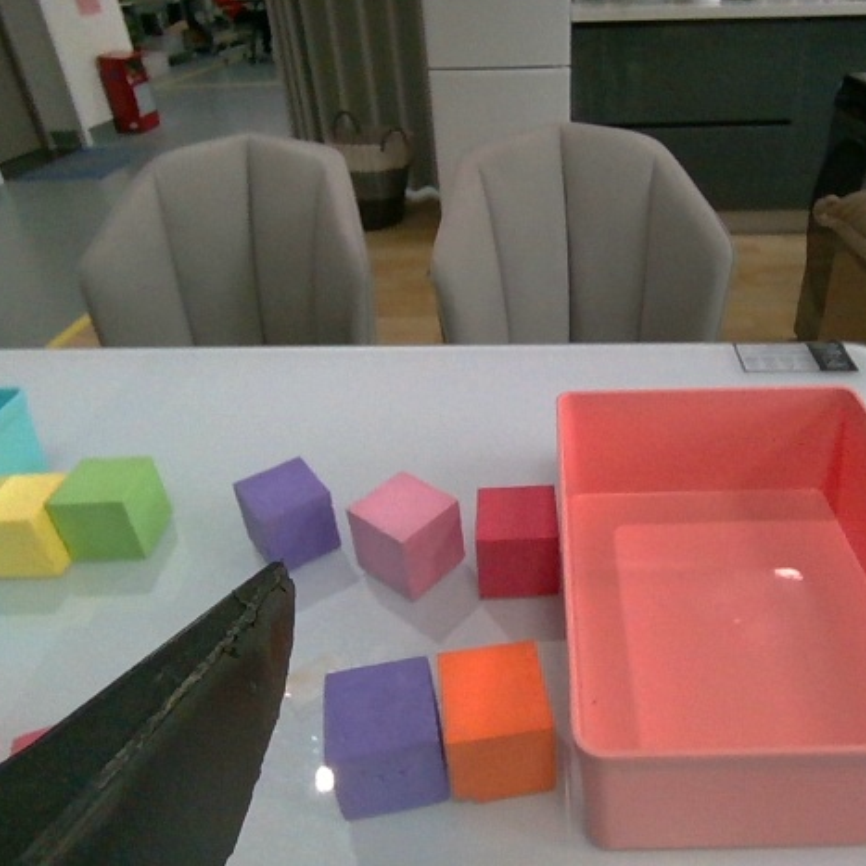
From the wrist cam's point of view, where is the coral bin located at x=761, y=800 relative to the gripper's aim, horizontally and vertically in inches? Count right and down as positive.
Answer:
4.0, 10.8
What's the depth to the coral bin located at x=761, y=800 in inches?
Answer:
14.4
